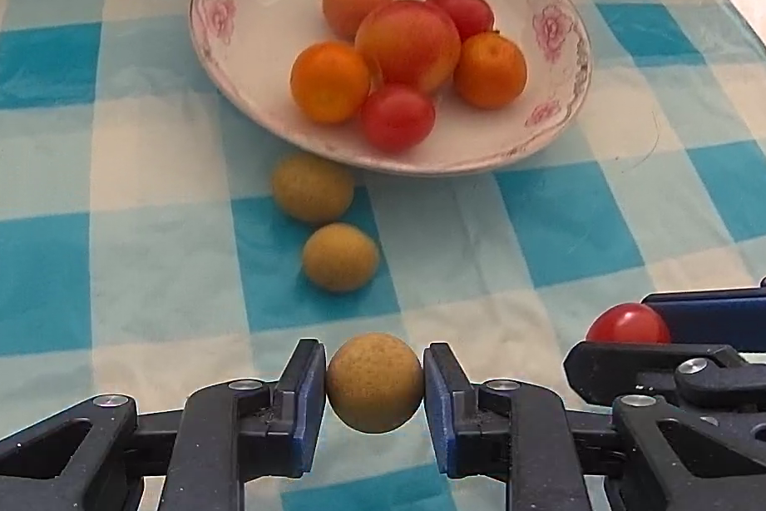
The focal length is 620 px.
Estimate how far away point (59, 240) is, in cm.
21.4
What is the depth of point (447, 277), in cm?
23.8
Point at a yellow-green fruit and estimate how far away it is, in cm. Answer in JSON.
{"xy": [373, 378], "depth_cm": 14.0}
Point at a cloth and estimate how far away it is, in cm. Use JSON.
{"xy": [12, 209], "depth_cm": 21.6}
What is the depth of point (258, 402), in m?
0.111
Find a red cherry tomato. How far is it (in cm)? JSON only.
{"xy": [631, 321], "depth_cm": 17.1}
